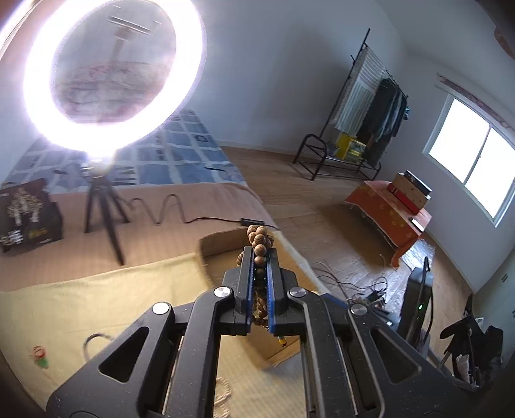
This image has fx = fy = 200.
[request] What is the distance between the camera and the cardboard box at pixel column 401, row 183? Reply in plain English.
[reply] From where the picture was taken, the cardboard box at pixel column 401, row 183 is about 147.9 centimetres away.
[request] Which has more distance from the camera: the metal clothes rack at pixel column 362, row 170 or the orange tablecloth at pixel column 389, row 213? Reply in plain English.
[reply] Looking at the orange tablecloth at pixel column 389, row 213 and the metal clothes rack at pixel column 362, row 170, the one further back is the metal clothes rack.
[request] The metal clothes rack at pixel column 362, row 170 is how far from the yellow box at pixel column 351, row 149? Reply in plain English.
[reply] The segment joining the yellow box at pixel column 351, row 149 and the metal clothes rack at pixel column 362, row 170 has a length of 119.8 centimetres.
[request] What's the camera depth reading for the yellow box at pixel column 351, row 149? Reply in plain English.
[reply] The distance between the lens and the yellow box at pixel column 351, row 149 is 196.1 centimetres.
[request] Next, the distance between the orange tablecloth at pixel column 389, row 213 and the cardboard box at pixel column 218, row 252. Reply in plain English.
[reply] The distance of the orange tablecloth at pixel column 389, row 213 from the cardboard box at pixel column 218, row 252 is about 142.5 centimetres.
